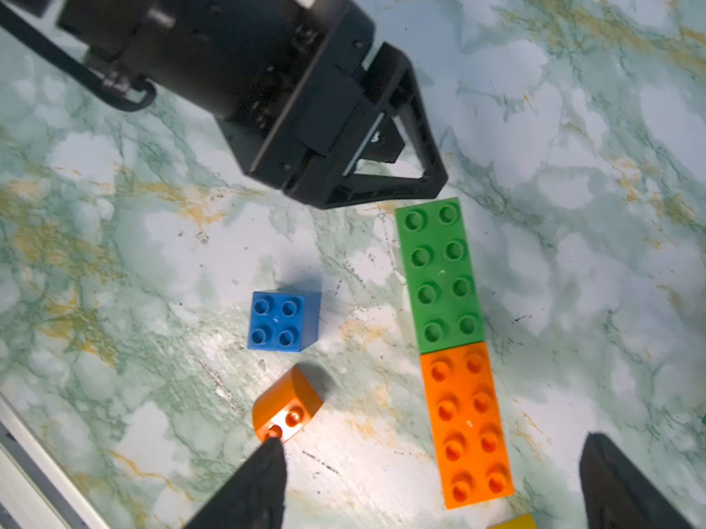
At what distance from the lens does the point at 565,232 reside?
0.262 meters

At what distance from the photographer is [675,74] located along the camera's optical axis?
0.829 feet

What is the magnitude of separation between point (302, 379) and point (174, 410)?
8.9 centimetres

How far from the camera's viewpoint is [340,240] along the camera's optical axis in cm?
28.5

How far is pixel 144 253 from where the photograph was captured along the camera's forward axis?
305 mm

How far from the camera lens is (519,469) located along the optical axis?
26.2 cm

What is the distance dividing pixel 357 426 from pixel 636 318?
20.6cm

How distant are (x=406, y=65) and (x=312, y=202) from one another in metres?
0.063

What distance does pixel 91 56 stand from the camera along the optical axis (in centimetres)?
13.6

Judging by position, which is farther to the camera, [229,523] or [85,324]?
[85,324]

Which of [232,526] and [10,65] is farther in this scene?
[10,65]

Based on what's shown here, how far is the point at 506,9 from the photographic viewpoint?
0.894 feet

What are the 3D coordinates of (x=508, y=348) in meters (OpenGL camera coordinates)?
(0.110, -0.054, -0.266)

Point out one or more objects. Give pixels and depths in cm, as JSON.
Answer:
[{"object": "rounded orange brick", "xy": [289, 405], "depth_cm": 25.7}, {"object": "blue square brick", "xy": [283, 321], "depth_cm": 25.2}, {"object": "green brick", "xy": [438, 273], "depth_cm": 18.1}]

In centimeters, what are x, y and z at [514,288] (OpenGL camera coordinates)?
(11.6, -1.6, -26.6)

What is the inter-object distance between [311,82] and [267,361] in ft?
0.652

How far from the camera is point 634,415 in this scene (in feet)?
0.824

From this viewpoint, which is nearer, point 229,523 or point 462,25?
point 229,523
